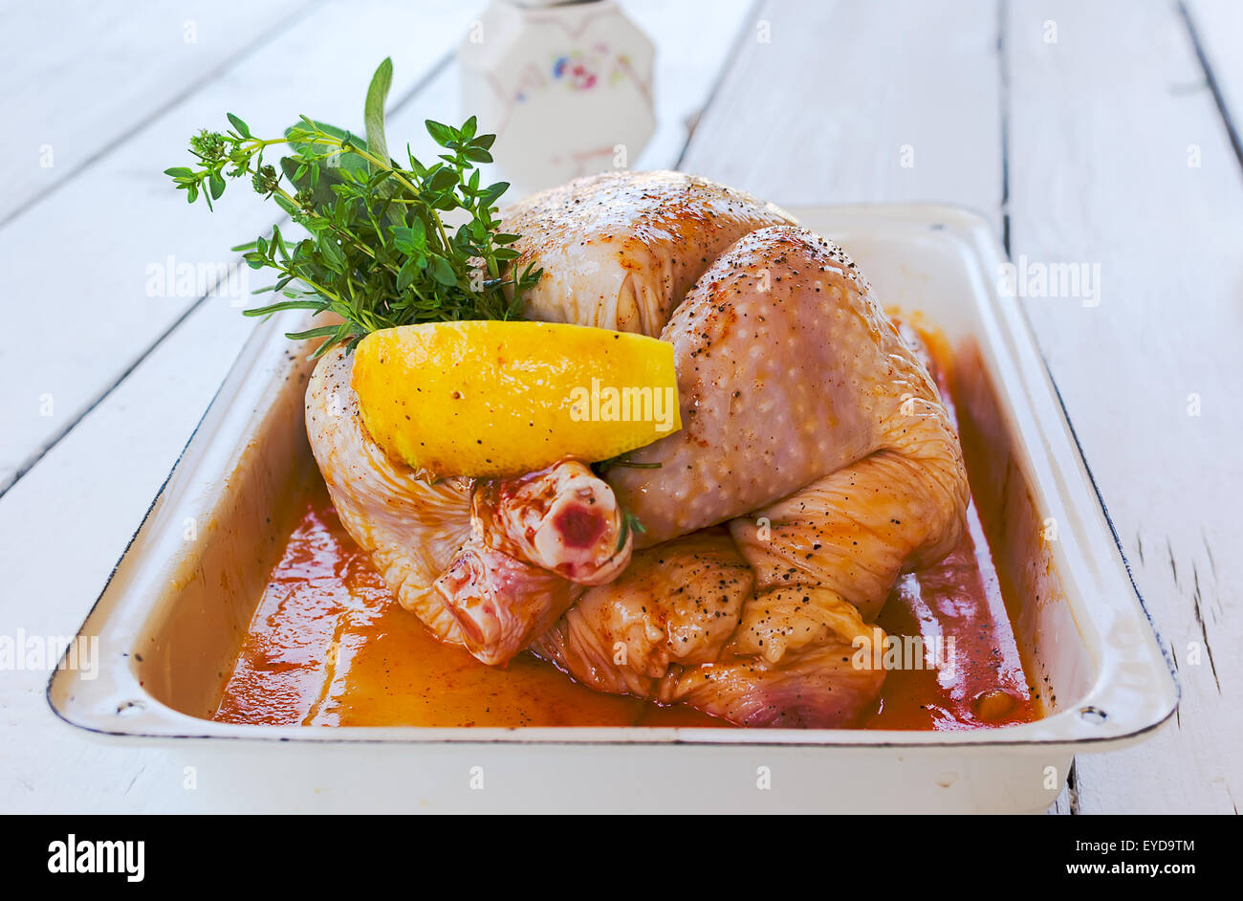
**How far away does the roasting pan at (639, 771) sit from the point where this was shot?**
37.5 cm from the camera.

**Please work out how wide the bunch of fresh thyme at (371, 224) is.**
Roughly 8.8 cm.

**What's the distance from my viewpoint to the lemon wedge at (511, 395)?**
The camera is 39.7 cm from the lemon wedge at (511, 395).

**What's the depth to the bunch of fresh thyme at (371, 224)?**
42.3 cm.

